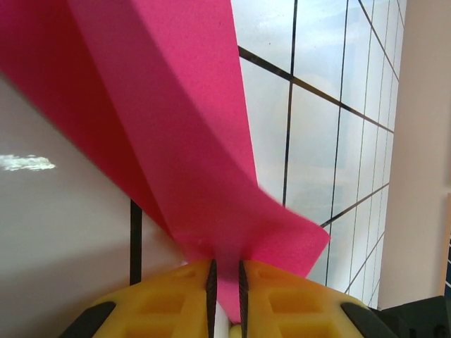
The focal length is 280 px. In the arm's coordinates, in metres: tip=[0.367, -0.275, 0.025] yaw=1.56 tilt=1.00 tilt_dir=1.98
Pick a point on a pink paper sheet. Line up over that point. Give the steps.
Pink paper sheet: at (165, 55)
Spot straight below the gripper: (218, 268)
Offset right in the picture ≈ -0.018 m
Offset up in the picture ≈ 0.068 m
Picture right, in the arm's axes = (cos(yaw), sin(yaw)) = (cos(1.56), sin(1.56)) = (0.011, 1.000)
Picture up, in the arm's axes = (-sin(yaw), cos(yaw)) = (-1.000, 0.011)
Move = offset right × picture right + offset up × picture up = -0.018 × (0.011, 1.000) + 0.068 × (-1.000, 0.011) = (-0.068, -0.017) m
Goal = tip + move = (0.367, -0.275) + (-0.068, -0.017) = (0.299, -0.292) m
Length of the move = √((-0.068)² + (-0.017)²) = 0.070 m
Lined up to begin with (within 0.02 m)? 0.070 ≥ 0.02, so no
